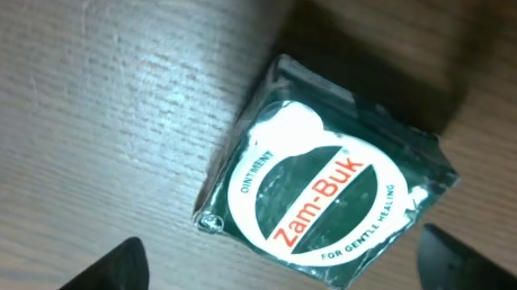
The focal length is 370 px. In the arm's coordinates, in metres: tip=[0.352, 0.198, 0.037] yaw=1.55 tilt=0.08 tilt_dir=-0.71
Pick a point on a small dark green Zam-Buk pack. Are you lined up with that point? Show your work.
Small dark green Zam-Buk pack: at (329, 175)
Where the gripper would land: (275, 217)
Offset right in the image ≈ 0.015 m
Offset up in the image ≈ 0.015 m
Image right, in the arm's axes = (cos(yaw), sin(yaw)) = (cos(1.55), sin(1.55)) = (0.021, 1.000)
Image up, in the arm's axes = (-sin(yaw), cos(yaw)) = (-1.000, 0.021)
Move = offset right * image right + offset up * image up = 0.015 * (0.021, 1.000) + 0.015 * (-1.000, 0.021) = (-0.015, 0.015) m
New position = tip + move = (0.352, 0.198) + (-0.015, 0.015) = (0.337, 0.213) m
Distance to move = sqrt((-0.015)^2 + 0.015^2) = 0.021 m
Lined up (within 0.02 m)? 0.021 >= 0.02, so no
